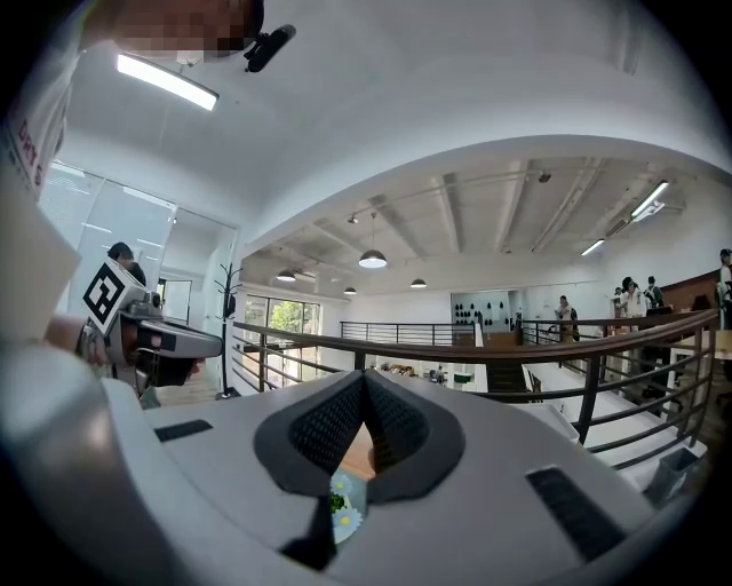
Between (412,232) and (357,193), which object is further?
(412,232)

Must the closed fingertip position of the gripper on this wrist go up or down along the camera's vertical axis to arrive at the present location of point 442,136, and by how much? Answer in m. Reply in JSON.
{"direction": "up", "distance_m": 1.100}

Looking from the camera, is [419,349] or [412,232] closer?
[419,349]

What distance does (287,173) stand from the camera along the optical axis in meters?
2.074

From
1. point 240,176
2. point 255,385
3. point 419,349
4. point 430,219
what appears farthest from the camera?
point 430,219

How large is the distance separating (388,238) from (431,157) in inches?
172.25

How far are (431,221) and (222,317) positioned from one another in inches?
194.61

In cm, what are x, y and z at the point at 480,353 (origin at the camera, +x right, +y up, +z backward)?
(53.3, -29.7, -70.1)

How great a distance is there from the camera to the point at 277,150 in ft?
6.932

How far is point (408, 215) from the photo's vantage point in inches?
165.96

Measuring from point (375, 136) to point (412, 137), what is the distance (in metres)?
0.402

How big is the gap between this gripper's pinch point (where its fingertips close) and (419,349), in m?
0.847

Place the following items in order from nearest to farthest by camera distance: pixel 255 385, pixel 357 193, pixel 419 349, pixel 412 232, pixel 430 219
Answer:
pixel 419 349 < pixel 357 193 < pixel 255 385 < pixel 430 219 < pixel 412 232

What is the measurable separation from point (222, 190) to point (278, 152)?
1.051 m

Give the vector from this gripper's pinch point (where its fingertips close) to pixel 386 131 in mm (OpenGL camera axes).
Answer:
(170, 1430, -1079)

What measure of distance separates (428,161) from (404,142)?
0.976ft

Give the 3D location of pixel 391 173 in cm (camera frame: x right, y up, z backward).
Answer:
(17.7, 84.1, -110.7)

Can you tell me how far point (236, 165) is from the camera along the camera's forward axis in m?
2.013

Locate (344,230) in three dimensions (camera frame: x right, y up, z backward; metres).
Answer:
(-0.639, 1.694, -4.776)

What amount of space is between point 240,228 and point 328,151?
5.593ft

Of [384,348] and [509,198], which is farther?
[509,198]

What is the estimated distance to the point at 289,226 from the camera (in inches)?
72.07

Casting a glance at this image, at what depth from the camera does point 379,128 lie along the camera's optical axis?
4.063ft

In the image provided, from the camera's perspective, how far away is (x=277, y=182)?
2219mm

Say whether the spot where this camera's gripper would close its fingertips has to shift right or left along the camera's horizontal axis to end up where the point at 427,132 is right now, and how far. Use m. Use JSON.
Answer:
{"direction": "right", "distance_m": 0.445}

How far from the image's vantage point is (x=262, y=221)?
7.150ft

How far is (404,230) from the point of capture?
4.829 metres
